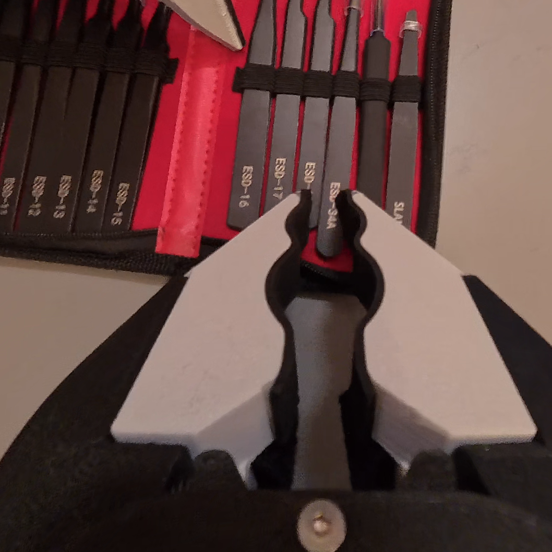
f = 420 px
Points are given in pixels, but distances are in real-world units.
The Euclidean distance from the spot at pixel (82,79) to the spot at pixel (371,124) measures 4.3 inches.
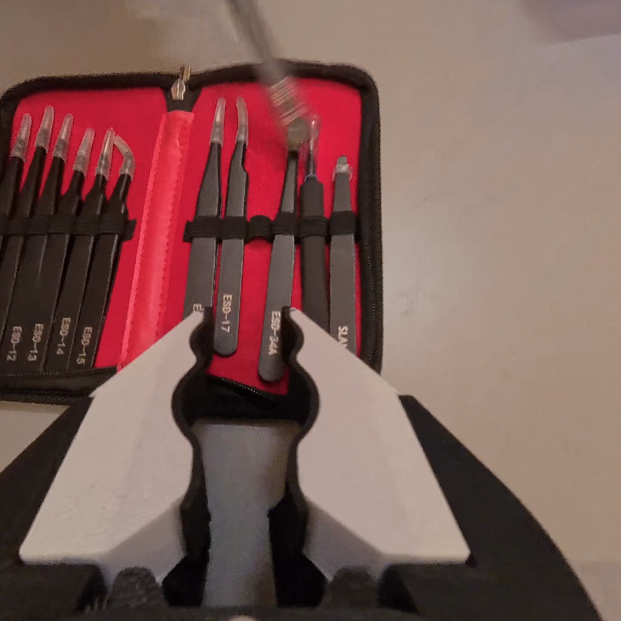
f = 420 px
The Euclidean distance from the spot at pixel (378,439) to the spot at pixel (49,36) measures 11.2 inches.
